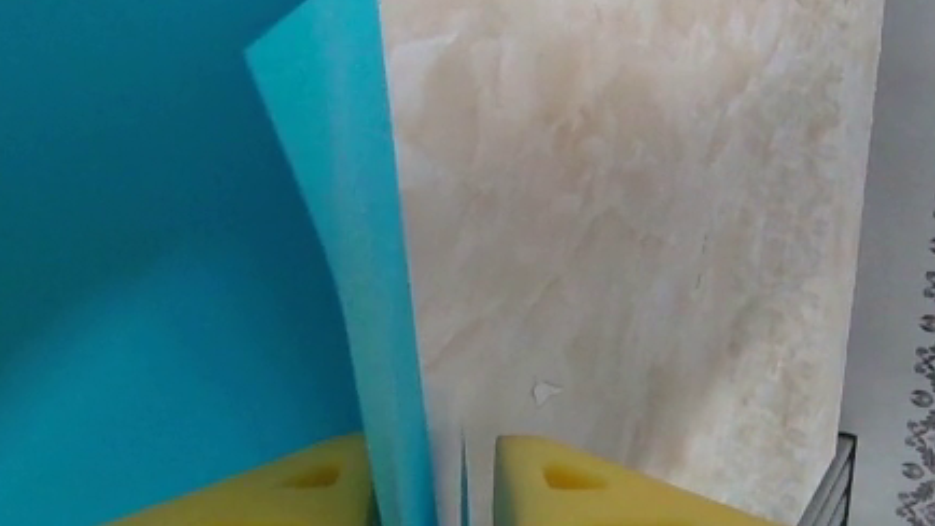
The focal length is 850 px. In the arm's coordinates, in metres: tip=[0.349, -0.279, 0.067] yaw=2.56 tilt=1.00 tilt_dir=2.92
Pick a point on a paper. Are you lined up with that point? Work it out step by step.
Paper: at (65, 298)
Where the gripper would land if lowered straight down: (167, 377)
Offset right in the picture ≈ -0.015 m
Offset up in the picture ≈ 0.015 m
Picture right, in the arm's axes = (cos(yaw), sin(yaw)) = (cos(2.56), sin(2.56)) = (-0.836, 0.549)
Picture up, in the arm's axes = (-sin(yaw), cos(yaw)) = (-0.549, -0.836)
Move = offset right × picture right + offset up × picture up = -0.015 × (-0.836, 0.549) + 0.015 × (-0.549, -0.836) = (0.004, -0.021) m
Goal = tip + move = (0.349, -0.279) + (0.004, -0.021) = (0.353, -0.300) m
Length of the move = √(0.004² + (-0.021)²) = 0.021 m
Lined up (within 0.02 m)? 0.021 ≥ 0.02, so no
